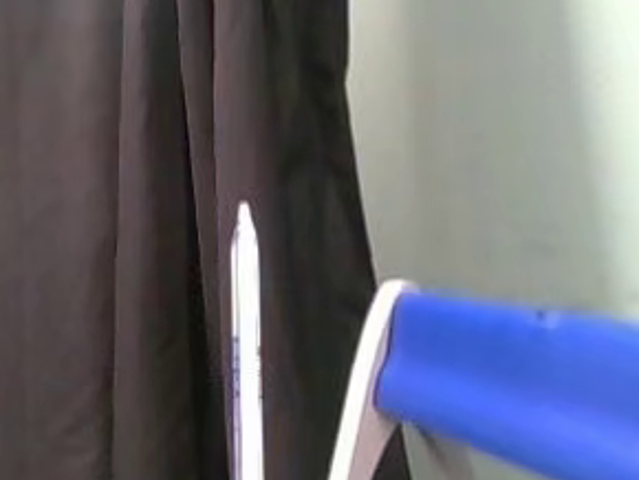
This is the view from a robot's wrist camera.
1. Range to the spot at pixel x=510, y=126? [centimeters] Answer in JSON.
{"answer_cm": 106.5}
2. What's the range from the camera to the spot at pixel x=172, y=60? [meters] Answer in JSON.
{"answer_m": 1.060}
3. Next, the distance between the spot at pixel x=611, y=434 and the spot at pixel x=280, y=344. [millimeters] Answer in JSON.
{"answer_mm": 619}
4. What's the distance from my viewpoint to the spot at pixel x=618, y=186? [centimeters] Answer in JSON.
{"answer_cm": 90.9}
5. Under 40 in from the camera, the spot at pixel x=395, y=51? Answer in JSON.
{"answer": false}
